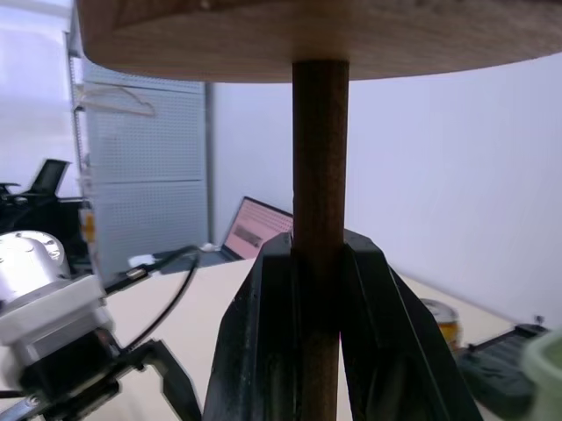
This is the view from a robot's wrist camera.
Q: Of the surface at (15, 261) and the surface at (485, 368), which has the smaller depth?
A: the surface at (15, 261)
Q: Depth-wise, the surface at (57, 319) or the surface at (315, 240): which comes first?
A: the surface at (315, 240)
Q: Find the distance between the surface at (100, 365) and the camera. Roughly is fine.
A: approximately 19 cm
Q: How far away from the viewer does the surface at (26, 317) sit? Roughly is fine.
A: approximately 18 cm
